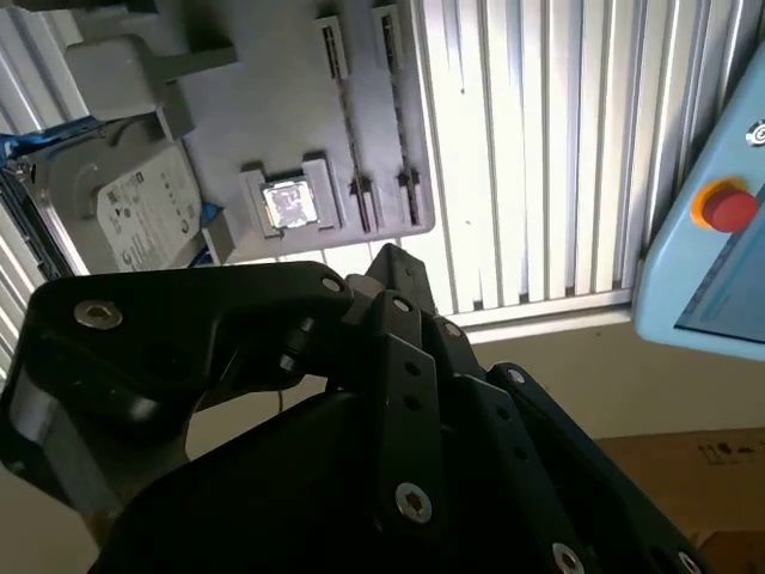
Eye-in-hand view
Query: Measure the width of the red button at <729, 209> from the image.
Result: 31 mm.
Query: depth from camera for the red button at <729, 209>
Result: 316 mm.
